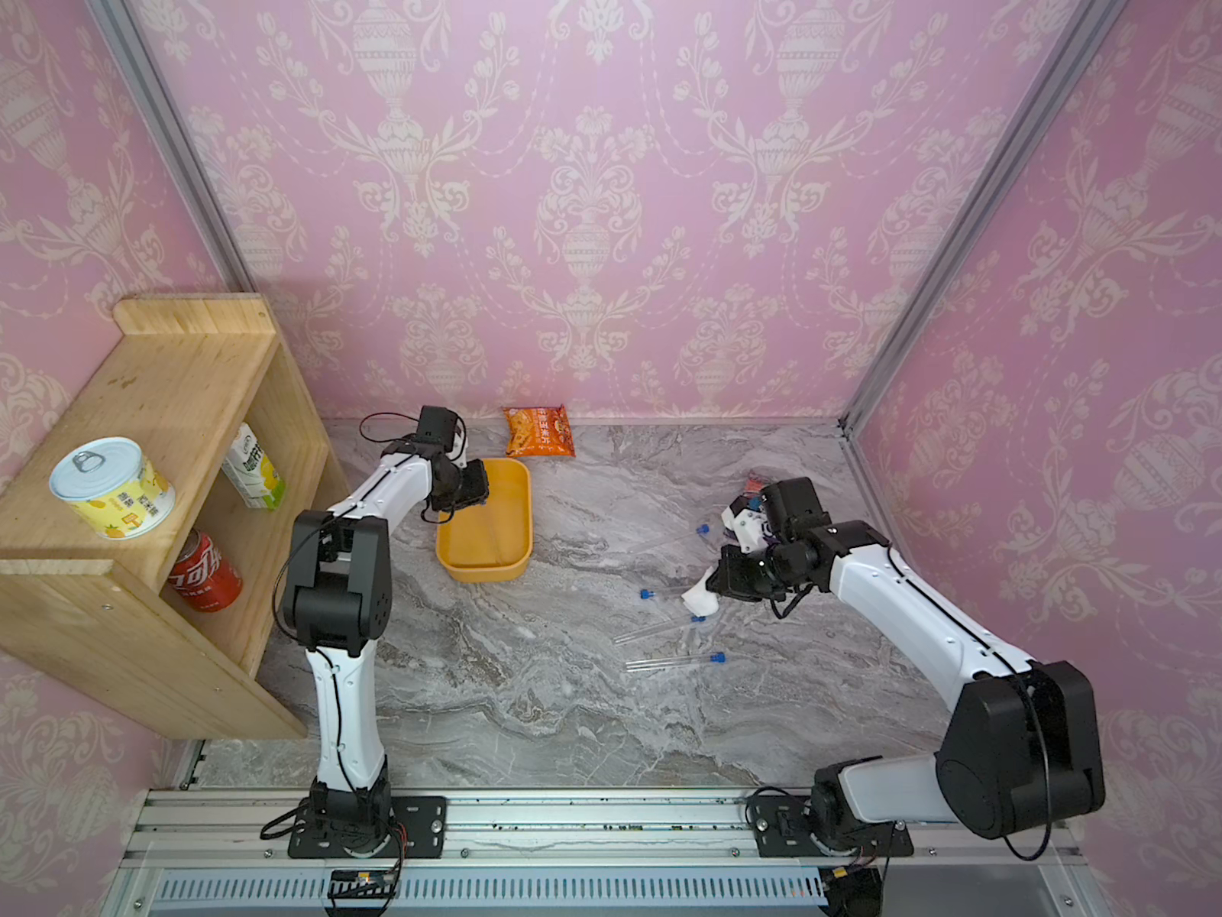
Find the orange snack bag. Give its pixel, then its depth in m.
(531, 430), 1.162 m
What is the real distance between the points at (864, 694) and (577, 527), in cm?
52.9
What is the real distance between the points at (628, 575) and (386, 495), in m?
0.508
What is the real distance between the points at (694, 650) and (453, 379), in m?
0.701
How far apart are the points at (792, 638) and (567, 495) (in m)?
0.466
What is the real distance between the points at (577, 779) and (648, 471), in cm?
58.5
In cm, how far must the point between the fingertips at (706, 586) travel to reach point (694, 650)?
12.2
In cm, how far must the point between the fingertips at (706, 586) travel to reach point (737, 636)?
13.3
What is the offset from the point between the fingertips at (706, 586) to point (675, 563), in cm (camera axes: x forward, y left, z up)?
15.3, 1.4, 1.1
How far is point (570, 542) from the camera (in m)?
1.042
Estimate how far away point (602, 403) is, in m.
1.230
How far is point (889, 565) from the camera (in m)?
0.567
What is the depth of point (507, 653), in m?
0.909
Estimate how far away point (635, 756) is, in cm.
81.3
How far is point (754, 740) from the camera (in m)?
0.823
